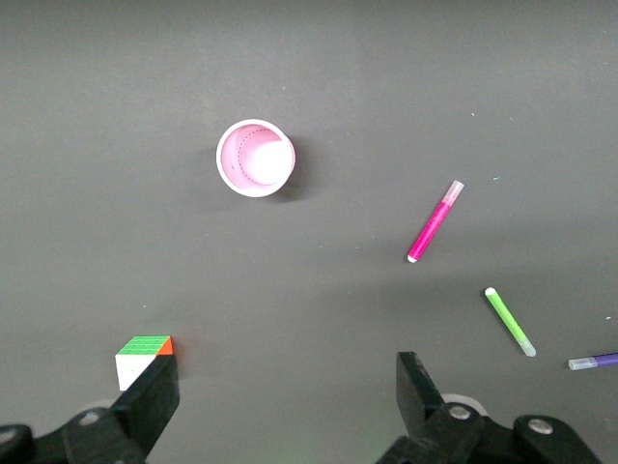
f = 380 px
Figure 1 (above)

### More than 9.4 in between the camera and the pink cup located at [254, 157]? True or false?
true

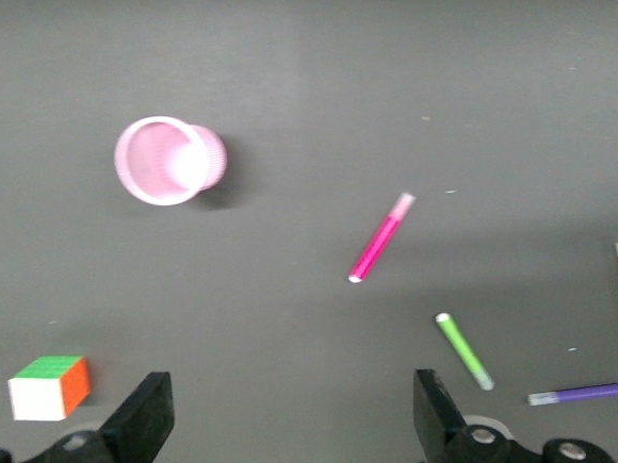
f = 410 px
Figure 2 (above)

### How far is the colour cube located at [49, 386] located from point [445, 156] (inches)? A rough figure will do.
approx. 23 in

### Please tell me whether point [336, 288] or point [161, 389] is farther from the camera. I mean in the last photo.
point [336, 288]

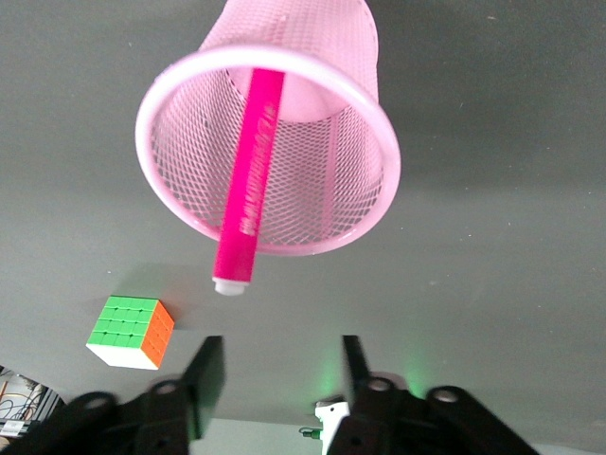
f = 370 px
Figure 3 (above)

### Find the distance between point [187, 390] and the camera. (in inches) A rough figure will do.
approx. 5 in

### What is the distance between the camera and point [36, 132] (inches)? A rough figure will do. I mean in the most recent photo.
approx. 10 in

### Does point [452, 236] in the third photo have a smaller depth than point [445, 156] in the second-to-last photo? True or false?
true

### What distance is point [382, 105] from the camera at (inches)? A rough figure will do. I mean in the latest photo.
approx. 8 in

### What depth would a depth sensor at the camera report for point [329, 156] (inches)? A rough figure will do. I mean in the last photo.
approx. 7 in

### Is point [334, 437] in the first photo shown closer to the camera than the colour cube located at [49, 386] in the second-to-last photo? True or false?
false

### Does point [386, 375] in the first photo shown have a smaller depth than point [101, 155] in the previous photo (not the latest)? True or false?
false

